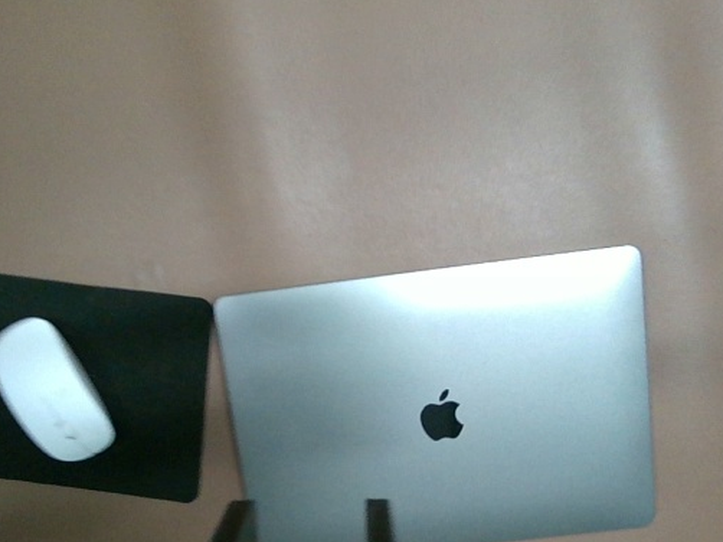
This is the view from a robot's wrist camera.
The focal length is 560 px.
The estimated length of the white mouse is 4.5in.
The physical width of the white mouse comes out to 2.3in.
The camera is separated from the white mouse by 15.8in.
